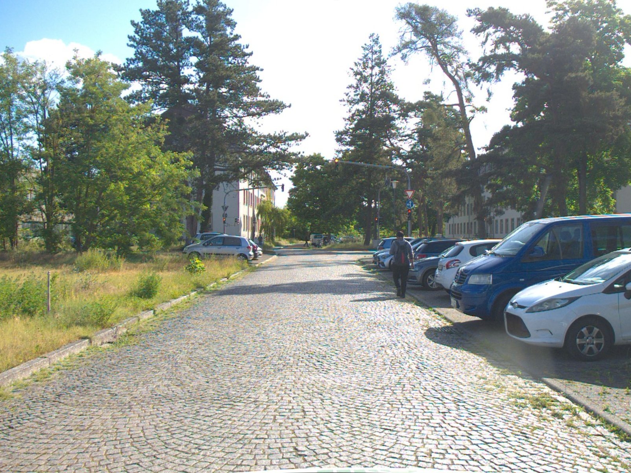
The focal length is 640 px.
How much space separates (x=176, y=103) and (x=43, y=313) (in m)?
43.0

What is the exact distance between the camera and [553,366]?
8.10m

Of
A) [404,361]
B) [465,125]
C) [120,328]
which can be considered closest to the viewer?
[404,361]

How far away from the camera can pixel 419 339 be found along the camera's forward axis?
9.98 m

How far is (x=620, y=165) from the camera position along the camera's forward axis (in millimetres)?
44864

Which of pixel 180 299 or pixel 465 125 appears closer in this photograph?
pixel 180 299

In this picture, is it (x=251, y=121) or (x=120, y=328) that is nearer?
(x=120, y=328)

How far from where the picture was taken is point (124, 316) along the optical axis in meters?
11.8

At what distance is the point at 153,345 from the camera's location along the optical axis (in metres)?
9.63

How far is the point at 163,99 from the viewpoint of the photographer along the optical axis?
5283cm

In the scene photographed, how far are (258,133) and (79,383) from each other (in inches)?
2074

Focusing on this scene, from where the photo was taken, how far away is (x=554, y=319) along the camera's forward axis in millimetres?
8551

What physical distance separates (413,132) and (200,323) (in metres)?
63.8

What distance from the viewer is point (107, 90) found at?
31.8 meters

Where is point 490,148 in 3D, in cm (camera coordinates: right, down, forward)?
(1019, -491, 3687)

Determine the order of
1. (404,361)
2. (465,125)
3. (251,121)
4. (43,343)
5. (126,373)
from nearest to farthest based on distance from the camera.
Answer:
(126,373) → (404,361) → (43,343) → (465,125) → (251,121)

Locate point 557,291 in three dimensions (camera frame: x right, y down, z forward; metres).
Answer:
(3.40, 0.73, 8.89)

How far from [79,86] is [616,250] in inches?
1166

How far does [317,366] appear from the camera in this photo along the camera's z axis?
7.72m

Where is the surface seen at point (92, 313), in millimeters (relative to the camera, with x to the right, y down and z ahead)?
(-3801, 1254, 10960)

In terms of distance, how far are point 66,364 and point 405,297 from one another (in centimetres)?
1049

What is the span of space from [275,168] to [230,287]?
1285 inches

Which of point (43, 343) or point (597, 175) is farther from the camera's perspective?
point (597, 175)
